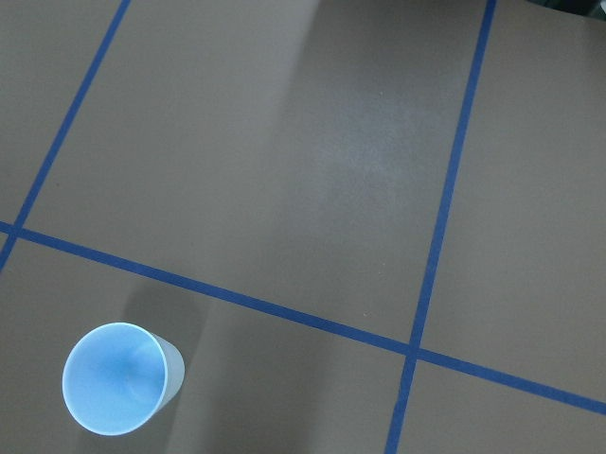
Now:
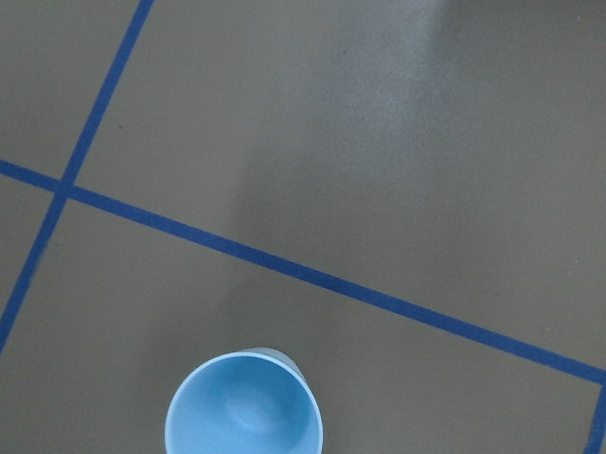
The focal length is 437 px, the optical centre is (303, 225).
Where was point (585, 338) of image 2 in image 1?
[392, 321]
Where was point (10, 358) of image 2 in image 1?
out of view
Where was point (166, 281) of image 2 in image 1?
[86, 294]
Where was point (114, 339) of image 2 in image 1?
[46, 338]
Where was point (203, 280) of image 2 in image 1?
[114, 292]
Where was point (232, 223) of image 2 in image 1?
[136, 250]
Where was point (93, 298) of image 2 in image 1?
[32, 309]
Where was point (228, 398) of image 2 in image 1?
[129, 378]
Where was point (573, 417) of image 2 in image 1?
[385, 380]
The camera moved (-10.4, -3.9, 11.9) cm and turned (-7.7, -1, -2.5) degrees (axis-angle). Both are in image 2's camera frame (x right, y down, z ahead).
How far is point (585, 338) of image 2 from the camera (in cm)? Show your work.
Same point in image 1: (392, 321)
Lens distortion: small
With the camera's turn undone = (392, 321) rotated by (7.7, 1, 2.5) degrees = (395, 265)
Disparity in x = 395 - 585 = -190 px
Pixels from centre = 395 - 303 = 92 px
Depth = (focal length · move right - pixels from centre · move ahead) / disparity = (437 · (-10.4) - 92 · 11.9) / (-190) = (-4544.8 - 1094.8) / (-190) = -5639.6 / (-190) = 29.7 cm
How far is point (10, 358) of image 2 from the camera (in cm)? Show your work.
Same point in image 1: out of view, so can't triangulate
Estimated depth ≈ 30.1 cm
